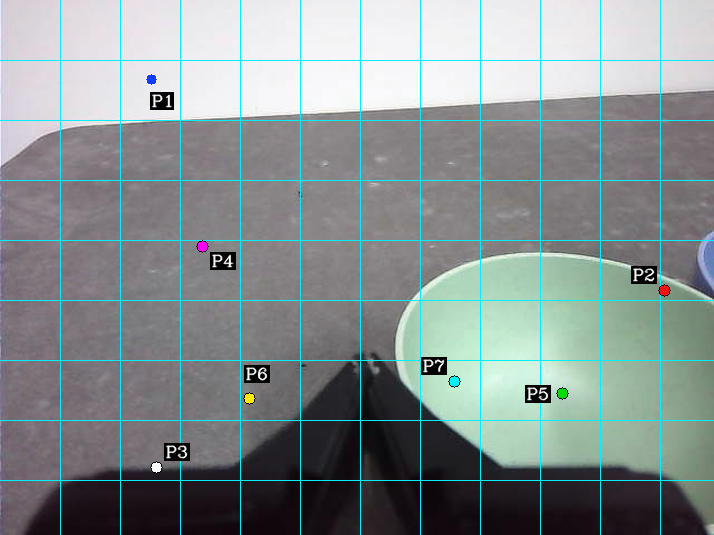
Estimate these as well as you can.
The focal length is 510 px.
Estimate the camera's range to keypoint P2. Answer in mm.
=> 244 mm
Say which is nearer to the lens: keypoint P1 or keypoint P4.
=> Keypoint P4
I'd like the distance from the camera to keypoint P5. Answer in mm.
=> 264 mm
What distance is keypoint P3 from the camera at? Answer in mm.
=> 252 mm
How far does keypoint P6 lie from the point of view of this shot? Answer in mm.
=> 288 mm
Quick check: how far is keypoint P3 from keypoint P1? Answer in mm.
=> 620 mm
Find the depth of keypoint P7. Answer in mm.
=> 254 mm
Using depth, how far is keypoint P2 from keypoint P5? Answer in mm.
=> 71 mm
